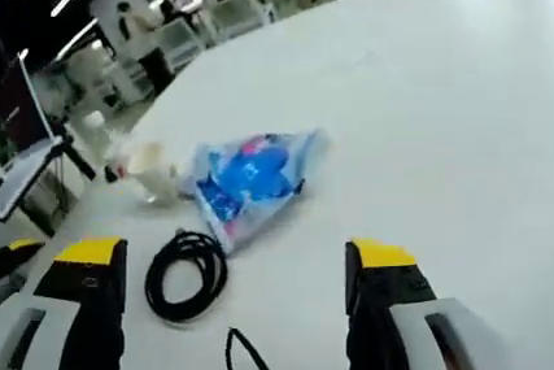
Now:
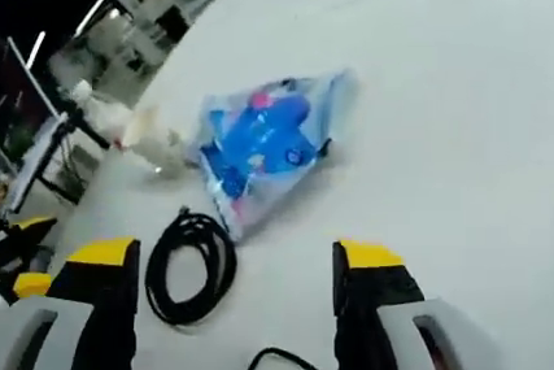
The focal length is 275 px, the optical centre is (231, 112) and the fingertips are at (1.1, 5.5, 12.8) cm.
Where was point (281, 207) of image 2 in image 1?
[266, 228]
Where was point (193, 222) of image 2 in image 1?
[190, 240]
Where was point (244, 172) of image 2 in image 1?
[238, 199]
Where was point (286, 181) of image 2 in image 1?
[270, 207]
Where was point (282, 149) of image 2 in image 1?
[266, 186]
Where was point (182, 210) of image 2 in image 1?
[179, 231]
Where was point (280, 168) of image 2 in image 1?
[265, 198]
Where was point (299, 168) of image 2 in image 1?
[279, 199]
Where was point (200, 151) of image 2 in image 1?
[195, 184]
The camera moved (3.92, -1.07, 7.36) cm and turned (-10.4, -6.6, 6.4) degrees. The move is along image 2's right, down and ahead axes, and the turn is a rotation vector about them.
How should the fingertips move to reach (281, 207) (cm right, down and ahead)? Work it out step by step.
Same point in image 1: (266, 228)
Lens distortion: too large to triangulate
Depth by eye ~ 22.6 cm
Right of the camera ~ 4.4 cm
Down from the camera ~ 8.2 cm
Offset = (right, down, depth) - fingertips = (4.4, 8.2, 22.6) - (1.1, 5.5, 12.8) = (3.3, 2.7, 9.8) cm
Would the fingertips close on that exact spot? no
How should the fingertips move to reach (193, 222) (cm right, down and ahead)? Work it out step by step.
Same point in image 1: (190, 240)
Lens distortion: large, but it has little effect on this depth
With the camera's turn undone = (190, 240) rotated by (10.4, 6.6, -6.4) degrees = (234, 185)
Disparity in x = 234 - 193 = 41 px
Pixels from centre = 234 - 231 = 3 px
Depth = (focal length * move right - pixels from centre * move ahead) / disparity = (275 * 3.92 - 3 * 7.36) / 41 = (1078 - 22.08) / 41 = 1055.92 / 41 = 25.8 cm
Right of the camera ~ -3.7 cm
Down from the camera ~ 11.0 cm
Offset = (right, down, depth) - fingertips = (-3.7, 11.0, 25.8) - (1.1, 5.5, 12.8) = (-4.8, 5.5, 13.0) cm
Would the fingertips close on that exact spot? no
